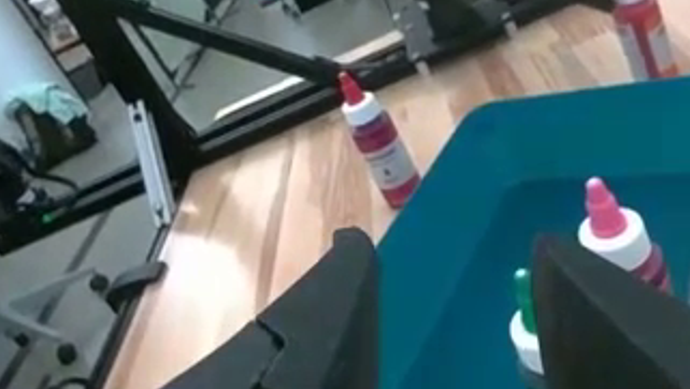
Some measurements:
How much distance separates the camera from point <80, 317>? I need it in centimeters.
273.0 cm

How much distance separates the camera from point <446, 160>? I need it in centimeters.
47.4 cm

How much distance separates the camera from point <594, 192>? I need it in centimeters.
28.3 cm

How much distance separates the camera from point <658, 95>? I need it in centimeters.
42.4 cm

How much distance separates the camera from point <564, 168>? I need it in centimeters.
49.8 cm

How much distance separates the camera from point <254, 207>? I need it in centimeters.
71.0 cm

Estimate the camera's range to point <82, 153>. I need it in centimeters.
404.6 cm

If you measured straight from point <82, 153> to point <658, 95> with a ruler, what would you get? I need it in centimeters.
399.6 cm

